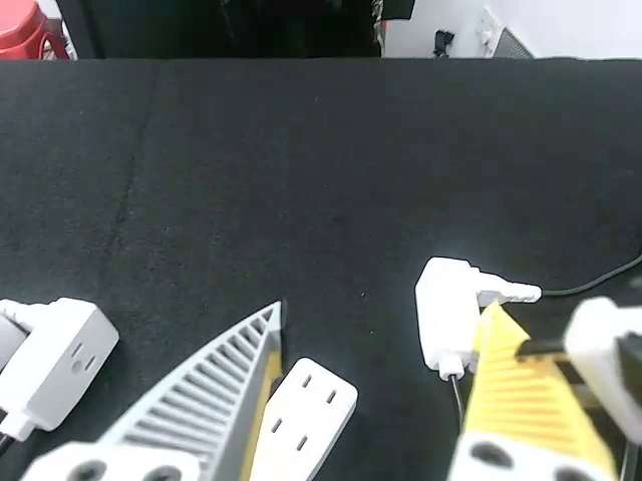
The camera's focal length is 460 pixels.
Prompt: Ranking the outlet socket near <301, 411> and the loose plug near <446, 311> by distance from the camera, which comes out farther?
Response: loose plug

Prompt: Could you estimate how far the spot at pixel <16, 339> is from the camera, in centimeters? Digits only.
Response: 21.2

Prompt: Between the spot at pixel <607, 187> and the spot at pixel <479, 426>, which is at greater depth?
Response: spot at pixel <607, 187>

